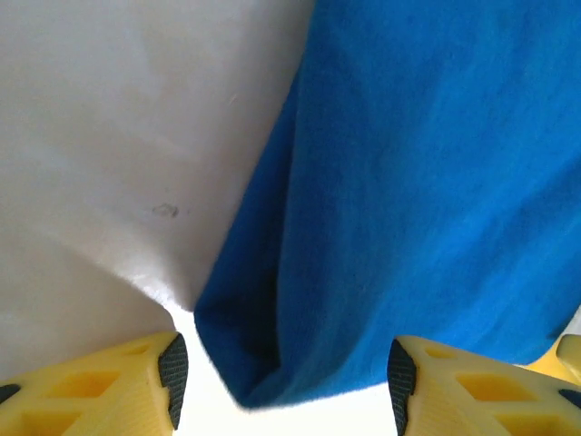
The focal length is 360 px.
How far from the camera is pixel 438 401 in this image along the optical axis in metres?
0.066

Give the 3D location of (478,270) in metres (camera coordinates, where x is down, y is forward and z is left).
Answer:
(0.021, 0.148, -0.081)

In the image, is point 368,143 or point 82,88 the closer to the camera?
point 82,88

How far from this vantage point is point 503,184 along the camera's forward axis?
138mm

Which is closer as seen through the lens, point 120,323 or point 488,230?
point 120,323

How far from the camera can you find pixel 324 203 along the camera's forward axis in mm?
88

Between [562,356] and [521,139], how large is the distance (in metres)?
0.138

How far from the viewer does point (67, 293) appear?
0.252 feet

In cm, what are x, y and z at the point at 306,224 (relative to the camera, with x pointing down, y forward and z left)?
(0.1, 8.8, -0.5)

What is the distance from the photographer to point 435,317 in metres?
0.143

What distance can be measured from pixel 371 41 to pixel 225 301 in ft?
0.248

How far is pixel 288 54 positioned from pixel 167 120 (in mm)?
33

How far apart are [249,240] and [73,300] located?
0.139 feet

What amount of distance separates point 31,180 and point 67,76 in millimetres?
20

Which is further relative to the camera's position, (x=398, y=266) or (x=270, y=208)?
(x=398, y=266)

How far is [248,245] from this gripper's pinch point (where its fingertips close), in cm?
3.0

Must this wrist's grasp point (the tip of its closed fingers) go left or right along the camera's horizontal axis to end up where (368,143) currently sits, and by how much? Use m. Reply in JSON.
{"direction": "right", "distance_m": 0.021}

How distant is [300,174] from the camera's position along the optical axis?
8.7 centimetres

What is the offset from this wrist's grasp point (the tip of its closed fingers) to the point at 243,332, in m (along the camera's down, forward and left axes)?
(-0.004, 0.002, 0.012)

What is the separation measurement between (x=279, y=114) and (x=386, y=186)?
0.125 ft

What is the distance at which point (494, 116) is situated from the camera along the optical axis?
12.2 centimetres

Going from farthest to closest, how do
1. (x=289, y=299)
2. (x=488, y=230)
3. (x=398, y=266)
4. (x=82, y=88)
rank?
(x=488, y=230), (x=398, y=266), (x=289, y=299), (x=82, y=88)

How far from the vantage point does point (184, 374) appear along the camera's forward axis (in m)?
0.095

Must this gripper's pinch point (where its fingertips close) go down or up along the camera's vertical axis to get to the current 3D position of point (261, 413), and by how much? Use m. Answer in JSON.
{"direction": "down", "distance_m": 0.034}

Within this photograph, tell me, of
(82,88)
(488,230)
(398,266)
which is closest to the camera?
(82,88)

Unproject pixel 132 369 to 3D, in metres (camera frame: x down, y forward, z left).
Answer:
(0.030, 0.071, 0.031)

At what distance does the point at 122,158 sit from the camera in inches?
2.90
